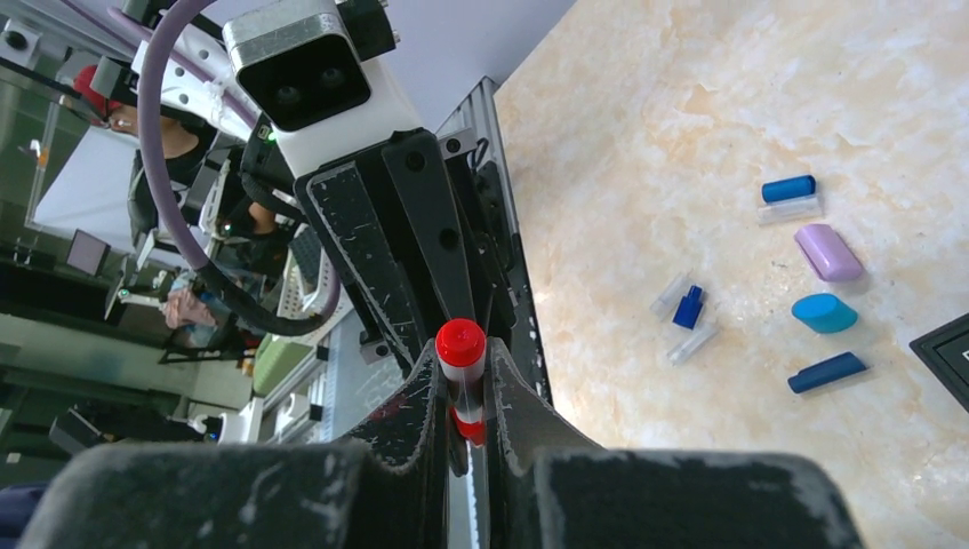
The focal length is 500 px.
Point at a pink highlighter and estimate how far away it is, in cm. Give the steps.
Position in the image: (829, 256)
Endpoints: (808, 224), (846, 280)
Span in pixels = √((846 − 808)² + (280 − 224)²) = 68 px
Physical span ≈ 4.2 cm
Distance = focal length × physical span ÷ span in pixels = 500 × 4.2 ÷ 68 = 30.9 cm
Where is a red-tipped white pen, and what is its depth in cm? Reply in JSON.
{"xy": [462, 340], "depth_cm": 12.2}
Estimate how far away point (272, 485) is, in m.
0.033
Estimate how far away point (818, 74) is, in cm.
37.3
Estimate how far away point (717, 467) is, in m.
0.034
